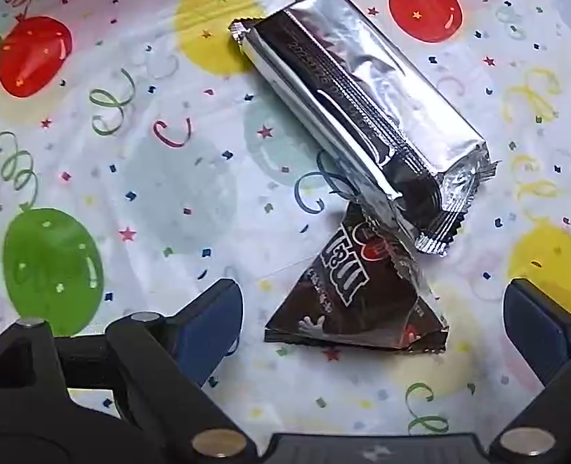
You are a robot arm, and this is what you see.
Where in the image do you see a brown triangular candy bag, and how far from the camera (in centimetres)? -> <363, 302>, 17.8 centimetres
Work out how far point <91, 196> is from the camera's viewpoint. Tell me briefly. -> The depth is 20.1 centimetres.
